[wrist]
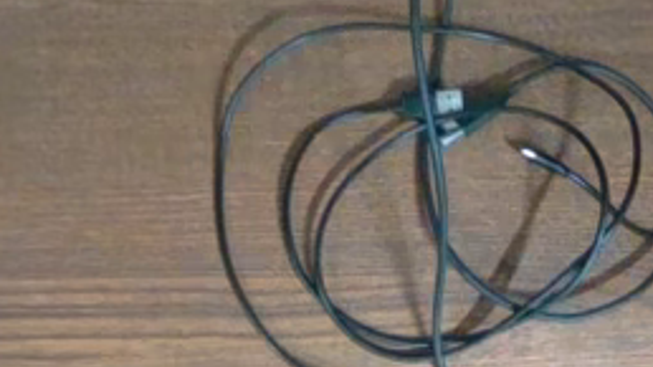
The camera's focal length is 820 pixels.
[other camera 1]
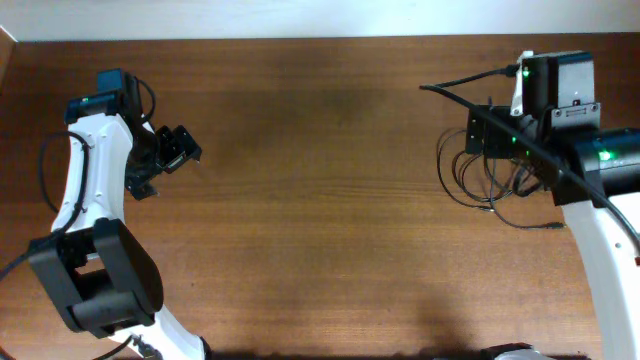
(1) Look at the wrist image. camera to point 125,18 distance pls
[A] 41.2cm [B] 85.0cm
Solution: [A] 41.2cm
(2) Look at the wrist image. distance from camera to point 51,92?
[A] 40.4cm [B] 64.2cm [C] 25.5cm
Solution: [A] 40.4cm
